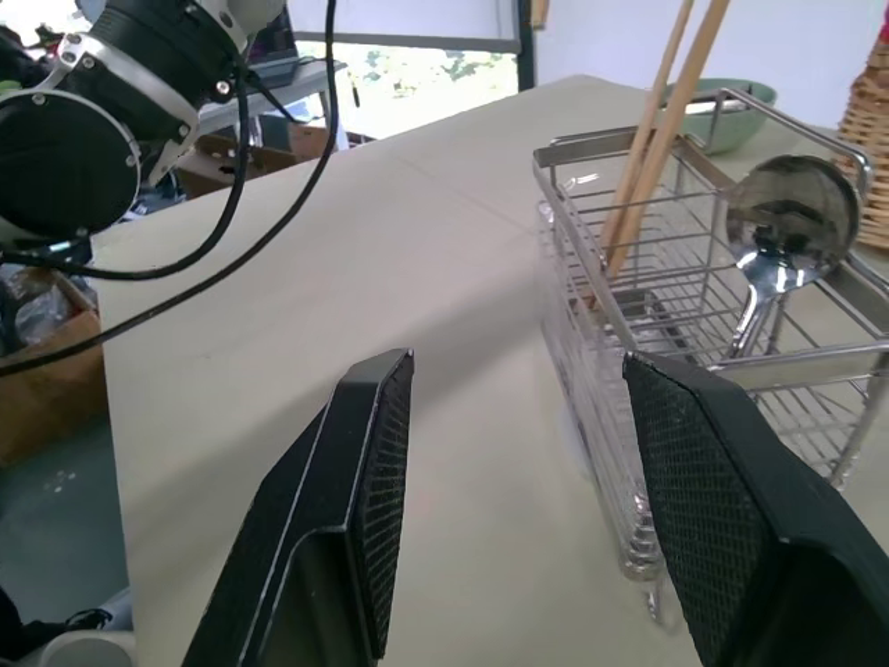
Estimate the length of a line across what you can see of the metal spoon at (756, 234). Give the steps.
True span ≈ 3.9 cm
Opposite edges: (729, 207), (804, 284)
Apparent span = √((804 - 729)² + (284 - 207)²) = 107 px
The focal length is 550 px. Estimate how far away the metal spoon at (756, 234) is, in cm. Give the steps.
Depth = focal length · true span / apparent span = 550 · 3.9 / 107 = 20.0 cm
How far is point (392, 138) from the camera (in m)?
0.789
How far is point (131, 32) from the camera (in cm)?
24.1
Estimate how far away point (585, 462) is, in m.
0.307
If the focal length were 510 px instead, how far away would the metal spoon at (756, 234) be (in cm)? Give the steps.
Depth = focal length · true span / apparent span = 510 · 3.9 / 107 = 18.6 cm
